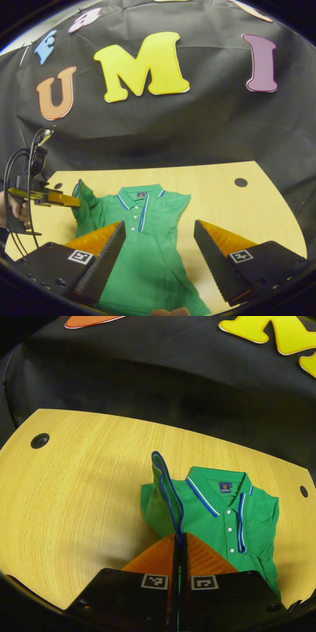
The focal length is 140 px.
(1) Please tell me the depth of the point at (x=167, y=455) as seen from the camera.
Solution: 31.1 centimeters
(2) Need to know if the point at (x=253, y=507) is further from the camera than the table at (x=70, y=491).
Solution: yes
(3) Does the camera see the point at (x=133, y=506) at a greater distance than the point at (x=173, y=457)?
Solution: no
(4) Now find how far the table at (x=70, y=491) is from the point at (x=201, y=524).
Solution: 24.1 centimeters
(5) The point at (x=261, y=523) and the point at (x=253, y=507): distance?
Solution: 5.1 centimeters
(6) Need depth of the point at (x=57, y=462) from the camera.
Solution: 24.5 centimeters
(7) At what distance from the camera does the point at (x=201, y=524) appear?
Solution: 22.0 centimeters
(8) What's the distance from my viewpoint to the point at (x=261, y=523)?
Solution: 23.6 centimeters
